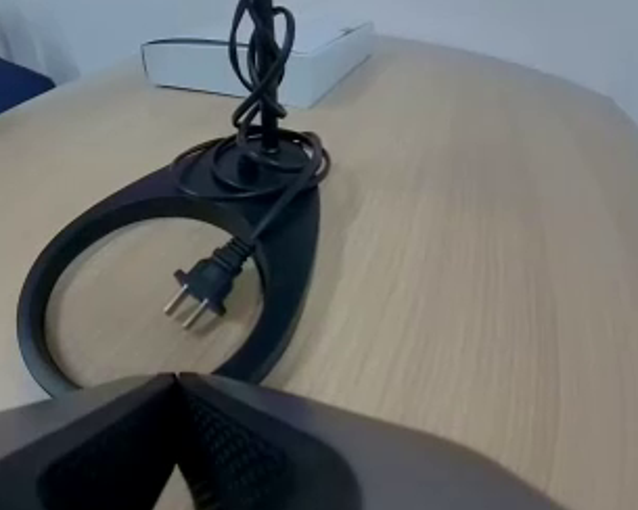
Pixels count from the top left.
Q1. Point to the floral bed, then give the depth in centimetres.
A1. not in this picture

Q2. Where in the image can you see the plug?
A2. (201, 289)

